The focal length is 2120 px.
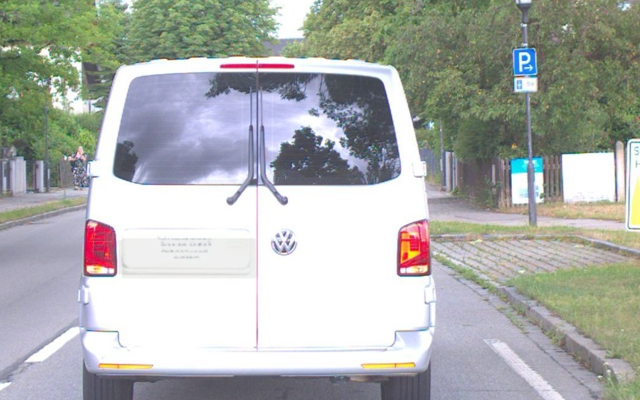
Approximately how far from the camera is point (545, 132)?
133 feet

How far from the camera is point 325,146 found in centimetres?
1032

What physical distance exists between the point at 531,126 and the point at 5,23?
24.5 m

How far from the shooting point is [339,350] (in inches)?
406

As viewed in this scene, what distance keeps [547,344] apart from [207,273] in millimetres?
6543

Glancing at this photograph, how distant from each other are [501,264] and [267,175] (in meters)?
16.5

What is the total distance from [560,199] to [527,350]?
25.3 meters

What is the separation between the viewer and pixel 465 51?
42618mm

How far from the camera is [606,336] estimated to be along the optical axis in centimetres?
1567

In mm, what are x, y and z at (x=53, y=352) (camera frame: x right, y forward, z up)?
(-1970, 15653, -1118)

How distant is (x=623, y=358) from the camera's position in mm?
14092

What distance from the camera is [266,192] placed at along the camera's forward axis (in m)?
10.3

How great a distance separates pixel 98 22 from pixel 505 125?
20.2 meters

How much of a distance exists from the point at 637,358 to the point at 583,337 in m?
2.10

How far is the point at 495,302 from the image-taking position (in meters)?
20.6

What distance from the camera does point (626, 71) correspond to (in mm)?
40867

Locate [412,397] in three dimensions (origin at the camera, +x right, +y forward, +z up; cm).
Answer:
(46, 1043, -97)

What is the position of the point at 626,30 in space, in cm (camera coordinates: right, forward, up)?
(571, 3943, 314)
